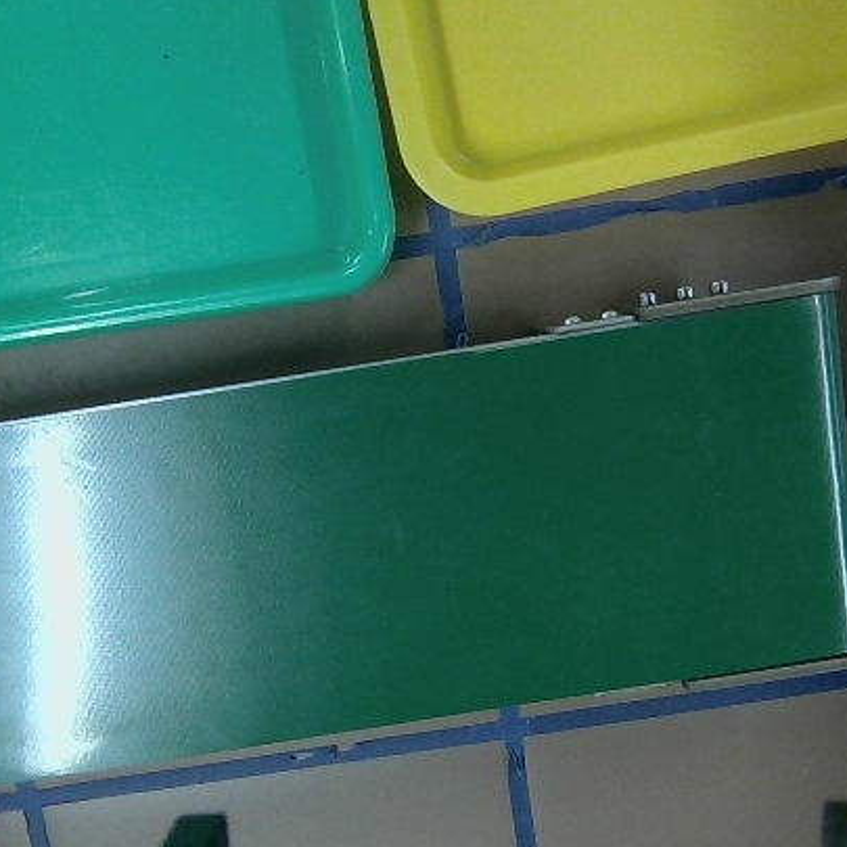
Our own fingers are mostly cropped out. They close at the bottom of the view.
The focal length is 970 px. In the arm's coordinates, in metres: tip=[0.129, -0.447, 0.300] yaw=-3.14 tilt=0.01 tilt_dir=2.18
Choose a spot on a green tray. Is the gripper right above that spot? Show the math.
Green tray: at (28, 159)
Where the gripper would land: (475, 553)
Gap right in the picture ≈ -0.194 m
Gap up in the picture ≈ 0.169 m
Picture right, in the arm's axes = (cos(yaw), sin(yaw)) = (cos(-3.14), sin(-3.14)) = (-1.000, -0.002)
Picture up, in the arm's axes = (-sin(yaw), cos(yaw)) = (0.002, -1.000)
Move = gap right * picture right + gap up * picture up = -0.194 * (-1.000, -0.002) + 0.169 * (0.002, -1.000) = (0.194, -0.169) m
New position = tip + move = (0.129, -0.447) + (0.194, -0.169) = (0.323, -0.616) m
Length of the move = sqrt(0.194^2 + (-0.169)^2) = 0.257 m
Lined up (within 0.02 m)? 0.257 >= 0.02, so no
